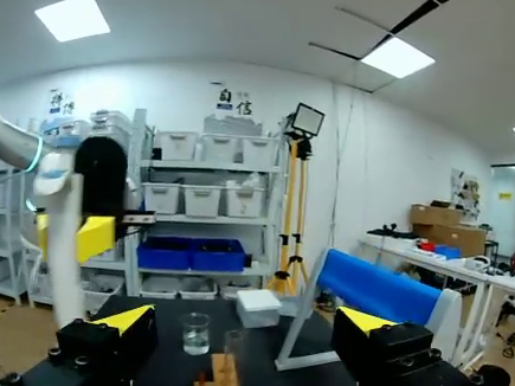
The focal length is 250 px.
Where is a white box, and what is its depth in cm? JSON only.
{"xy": [203, 199], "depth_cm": 181.8}
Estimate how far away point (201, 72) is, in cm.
229.6
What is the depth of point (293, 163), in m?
1.823
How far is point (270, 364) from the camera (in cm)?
48.1
